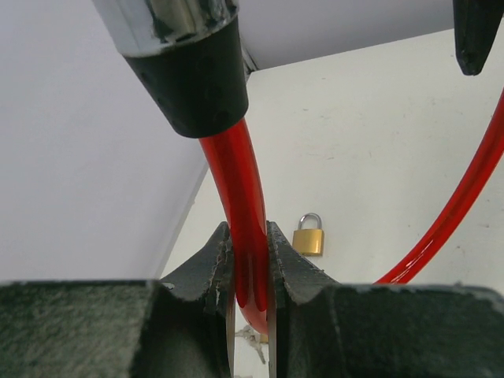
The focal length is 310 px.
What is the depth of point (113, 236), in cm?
55.9
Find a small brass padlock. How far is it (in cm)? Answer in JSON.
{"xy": [307, 239], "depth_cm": 47.7}
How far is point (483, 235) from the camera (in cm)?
37.9
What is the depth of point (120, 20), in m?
0.06
